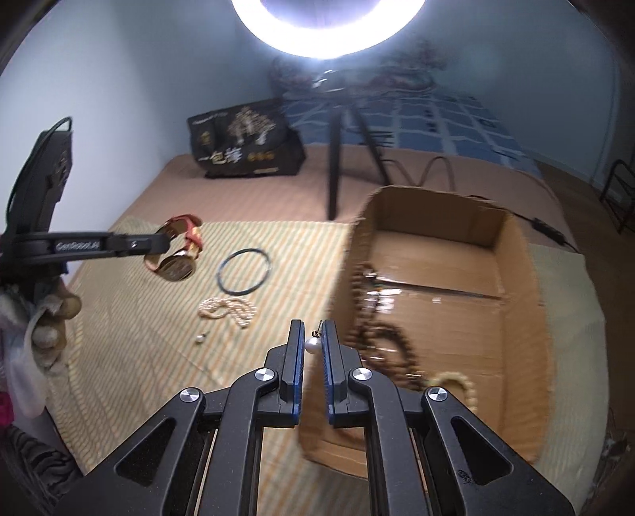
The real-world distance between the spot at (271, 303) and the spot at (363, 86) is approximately 99.3 cm.
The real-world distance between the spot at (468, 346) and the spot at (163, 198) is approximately 60.6 cm.
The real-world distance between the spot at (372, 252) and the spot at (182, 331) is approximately 23.3 cm.
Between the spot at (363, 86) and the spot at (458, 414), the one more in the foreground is the spot at (458, 414).
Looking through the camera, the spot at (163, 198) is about 47.1 cm away.
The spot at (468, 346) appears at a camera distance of 17.9 cm.
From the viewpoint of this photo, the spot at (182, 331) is 24.4 cm away.
